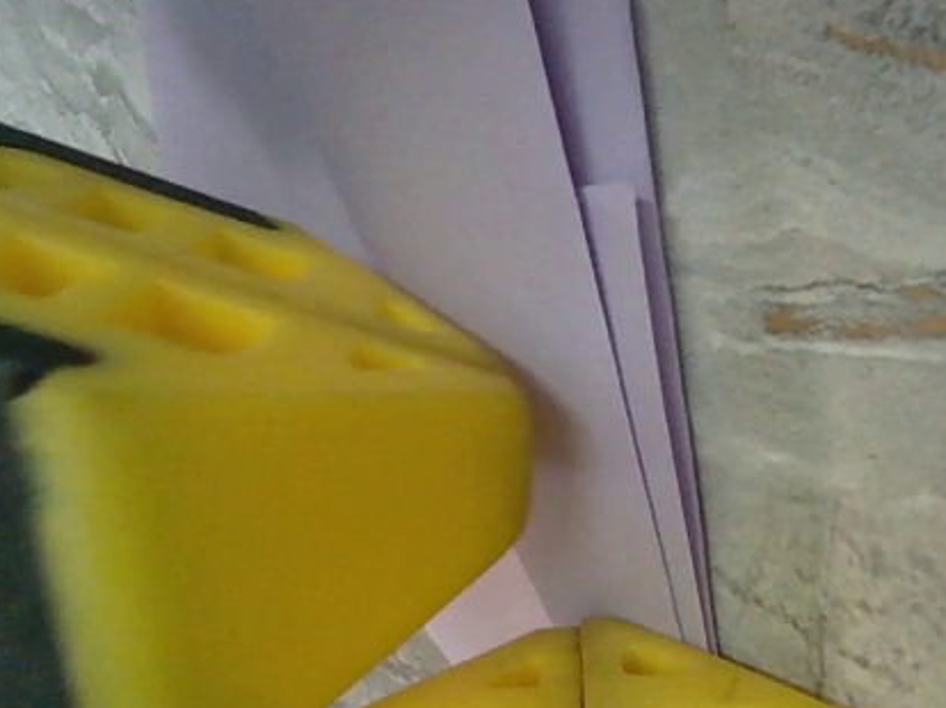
| L/R of the lilac paper at 366,81 w.r.t. gripper | left |
| the lilac paper at 366,81 approach depth from the fingertips (mm) | 34 |
